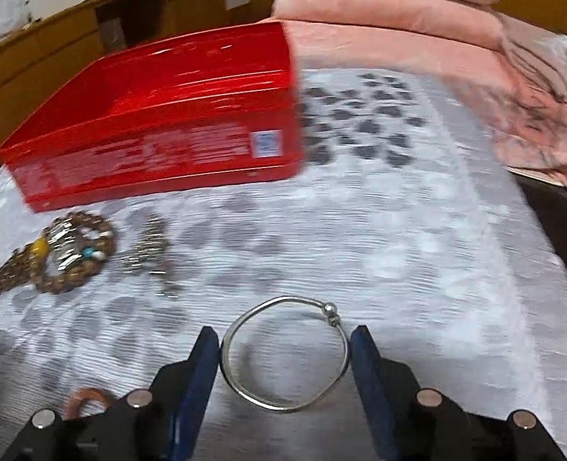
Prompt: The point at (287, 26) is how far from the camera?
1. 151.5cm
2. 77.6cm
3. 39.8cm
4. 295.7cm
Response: 2

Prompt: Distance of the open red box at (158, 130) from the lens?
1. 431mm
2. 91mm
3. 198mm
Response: 3

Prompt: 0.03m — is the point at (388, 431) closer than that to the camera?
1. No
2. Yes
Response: 1

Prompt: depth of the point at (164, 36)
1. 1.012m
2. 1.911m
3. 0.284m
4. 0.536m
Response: 2

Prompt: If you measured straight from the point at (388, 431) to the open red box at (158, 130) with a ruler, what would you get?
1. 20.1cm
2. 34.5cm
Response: 1

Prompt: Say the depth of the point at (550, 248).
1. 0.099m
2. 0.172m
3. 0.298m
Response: 2

